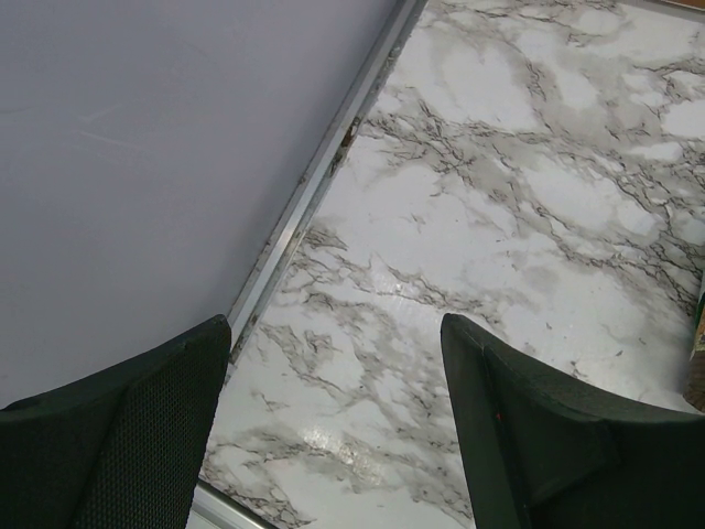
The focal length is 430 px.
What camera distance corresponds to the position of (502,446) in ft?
0.300

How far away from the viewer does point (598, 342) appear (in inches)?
13.23

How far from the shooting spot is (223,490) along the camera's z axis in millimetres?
352

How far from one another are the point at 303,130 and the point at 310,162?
0.151ft

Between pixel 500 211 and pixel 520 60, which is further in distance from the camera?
pixel 520 60

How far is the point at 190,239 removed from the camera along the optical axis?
297 millimetres

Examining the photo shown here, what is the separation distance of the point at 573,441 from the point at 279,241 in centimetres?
35.7

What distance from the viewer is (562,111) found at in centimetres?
37.7

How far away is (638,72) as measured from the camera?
37.5 cm

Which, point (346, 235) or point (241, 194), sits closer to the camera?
point (241, 194)

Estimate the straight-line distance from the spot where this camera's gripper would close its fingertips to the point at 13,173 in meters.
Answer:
0.140

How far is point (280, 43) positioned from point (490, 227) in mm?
216

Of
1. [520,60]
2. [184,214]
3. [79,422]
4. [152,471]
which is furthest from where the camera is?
[520,60]

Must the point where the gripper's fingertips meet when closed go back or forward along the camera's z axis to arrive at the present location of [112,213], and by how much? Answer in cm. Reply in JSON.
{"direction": "forward", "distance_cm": 7.3}

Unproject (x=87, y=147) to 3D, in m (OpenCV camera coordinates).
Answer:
(-0.121, -0.055, 0.191)

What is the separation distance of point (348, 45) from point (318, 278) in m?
0.209

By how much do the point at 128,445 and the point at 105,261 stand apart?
0.183m

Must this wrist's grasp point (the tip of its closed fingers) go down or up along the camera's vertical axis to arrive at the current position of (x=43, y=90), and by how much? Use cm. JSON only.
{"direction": "up", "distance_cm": 8.7}

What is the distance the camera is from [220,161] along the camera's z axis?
0.288 meters

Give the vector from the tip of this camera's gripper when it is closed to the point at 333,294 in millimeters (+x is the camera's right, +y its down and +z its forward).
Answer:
(-13, 2, 223)

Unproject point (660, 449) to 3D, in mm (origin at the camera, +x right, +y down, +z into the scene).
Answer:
(33, 20, 47)

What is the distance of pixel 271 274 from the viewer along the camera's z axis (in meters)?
0.391

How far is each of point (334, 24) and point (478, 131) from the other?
15.2cm

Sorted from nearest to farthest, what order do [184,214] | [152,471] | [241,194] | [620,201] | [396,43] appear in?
[152,471] → [184,214] → [241,194] → [620,201] → [396,43]

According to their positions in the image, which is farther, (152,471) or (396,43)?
(396,43)

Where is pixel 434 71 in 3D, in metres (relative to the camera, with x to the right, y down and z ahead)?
(0.073, -0.186, 0.402)

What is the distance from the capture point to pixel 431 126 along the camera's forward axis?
39.1 cm
